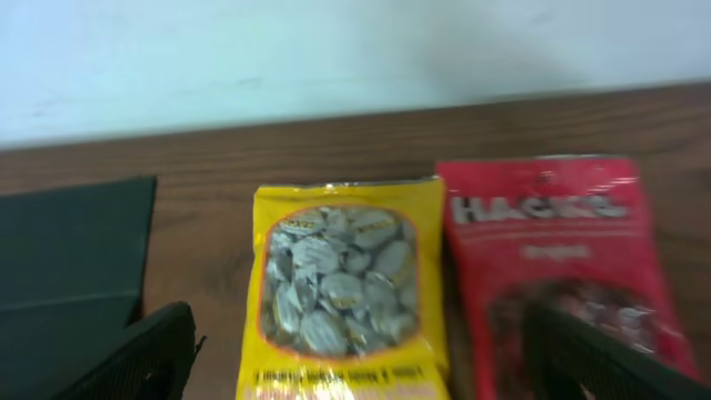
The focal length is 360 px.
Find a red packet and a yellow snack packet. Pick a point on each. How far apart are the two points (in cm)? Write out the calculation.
Red packet: at (556, 267), depth ~ 17.3 cm
Yellow snack packet: at (344, 290), depth ~ 17.8 cm
Offset across the image ~ 10.3 cm
Depth offset = 17.8 - 17.3 = 0.5 cm
Straight-line distance = sqrt(offset across the image**2 + depth offset**2) = sqrt(10.3**2 + 0.5**2) = 10.3 cm
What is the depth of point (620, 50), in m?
0.237
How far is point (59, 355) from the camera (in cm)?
19.4
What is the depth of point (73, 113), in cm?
25.7
